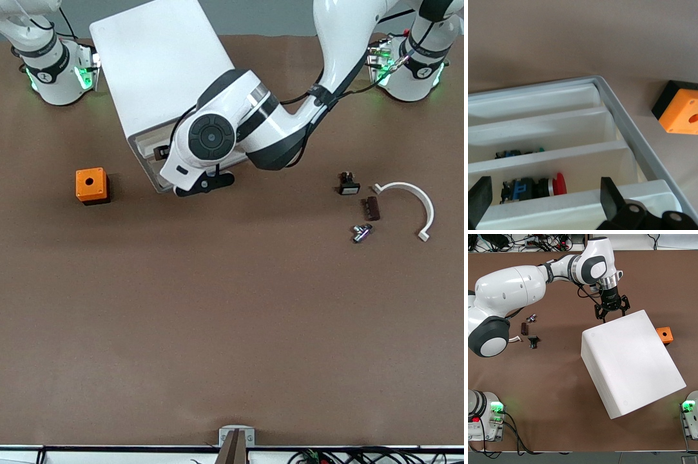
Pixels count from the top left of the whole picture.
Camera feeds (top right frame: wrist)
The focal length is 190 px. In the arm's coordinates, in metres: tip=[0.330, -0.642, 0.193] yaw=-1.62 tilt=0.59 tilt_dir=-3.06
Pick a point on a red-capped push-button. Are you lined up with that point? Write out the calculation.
Red-capped push-button: at (535, 187)
Where the gripper would land: (540, 79)
Error right in the image ~ -0.015 m
Error up in the image ~ -0.058 m
Image right, in the arm's axes = (cos(yaw), sin(yaw)) = (cos(-1.62), sin(-1.62)) = (-0.049, -0.999)
Image up, in the arm's axes = (-sin(yaw), cos(yaw)) = (0.999, -0.049)
Move = error right * image right + error up * image up = -0.015 * (-0.049, -0.999) + (-0.058) * (0.999, -0.049) = (-0.057, 0.018) m
Target = tip + move = (0.330, -0.642) + (-0.057, 0.018) = (0.273, -0.624) m
Length of the move = sqrt((-0.057)**2 + 0.018**2) = 0.060 m
Lined up (within 0.02 m)? 0.060 >= 0.02, so no
